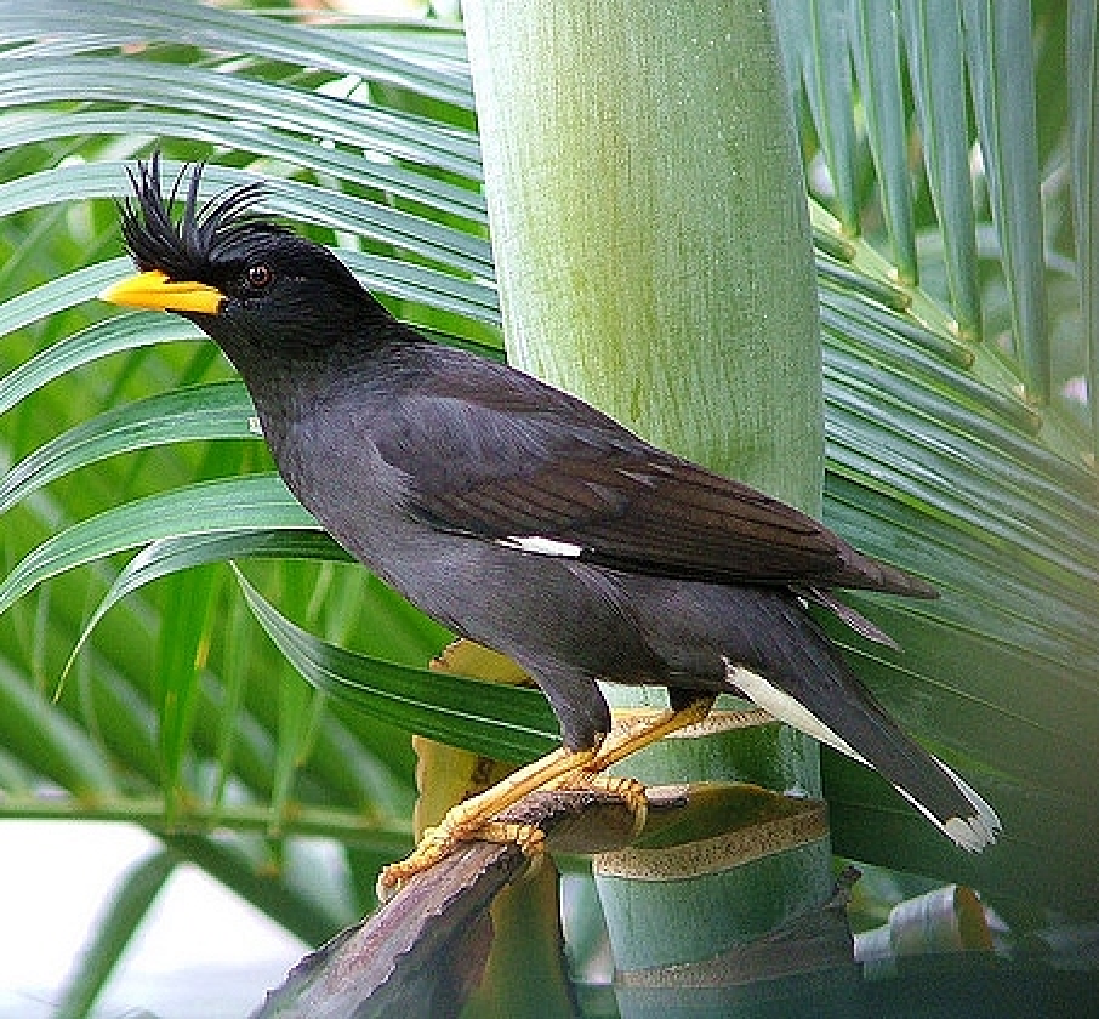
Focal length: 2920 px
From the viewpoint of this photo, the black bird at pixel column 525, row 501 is 0.684 m away.
